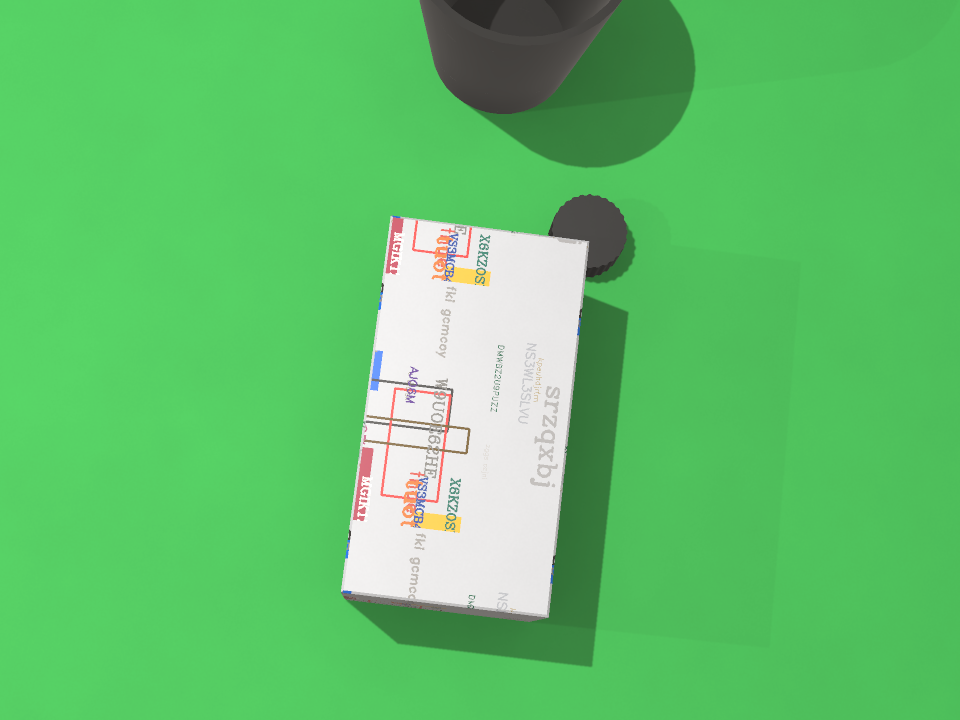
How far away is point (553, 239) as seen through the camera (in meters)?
0.534

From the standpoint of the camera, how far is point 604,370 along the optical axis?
598 millimetres

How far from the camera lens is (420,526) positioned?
0.515 m

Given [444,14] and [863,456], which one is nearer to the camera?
[444,14]

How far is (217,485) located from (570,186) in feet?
0.569

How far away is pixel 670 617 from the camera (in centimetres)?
58.3

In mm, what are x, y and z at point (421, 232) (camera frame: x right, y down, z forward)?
(-19, -42, 532)

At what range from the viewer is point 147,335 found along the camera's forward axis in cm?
59.0

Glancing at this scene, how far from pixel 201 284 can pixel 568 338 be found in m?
0.149

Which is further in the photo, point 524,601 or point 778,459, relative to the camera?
point 778,459

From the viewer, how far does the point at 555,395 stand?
525 mm

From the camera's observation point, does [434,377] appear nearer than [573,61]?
Yes

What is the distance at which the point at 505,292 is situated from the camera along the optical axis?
530 millimetres

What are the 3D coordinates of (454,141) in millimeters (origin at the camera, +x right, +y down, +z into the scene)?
(-10, -83, 611)

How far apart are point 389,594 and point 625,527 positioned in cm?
11.4

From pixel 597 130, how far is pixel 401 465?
0.562 ft

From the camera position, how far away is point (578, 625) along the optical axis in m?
0.581
